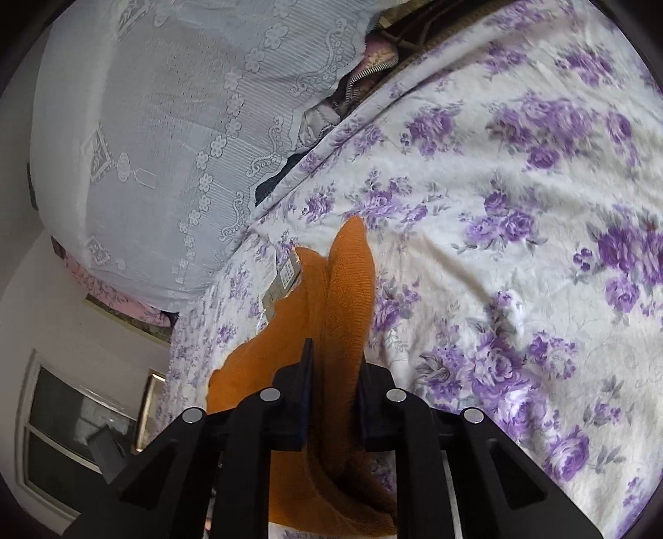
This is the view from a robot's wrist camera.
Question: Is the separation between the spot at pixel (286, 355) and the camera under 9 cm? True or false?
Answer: false

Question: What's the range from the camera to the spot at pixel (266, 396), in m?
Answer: 0.075 m

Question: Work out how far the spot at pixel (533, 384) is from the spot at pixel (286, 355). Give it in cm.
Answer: 17.6 cm

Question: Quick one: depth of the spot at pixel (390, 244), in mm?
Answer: 175 mm

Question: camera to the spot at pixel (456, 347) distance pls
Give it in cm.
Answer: 10.5 cm

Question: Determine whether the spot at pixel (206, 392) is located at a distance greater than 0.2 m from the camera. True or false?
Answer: true

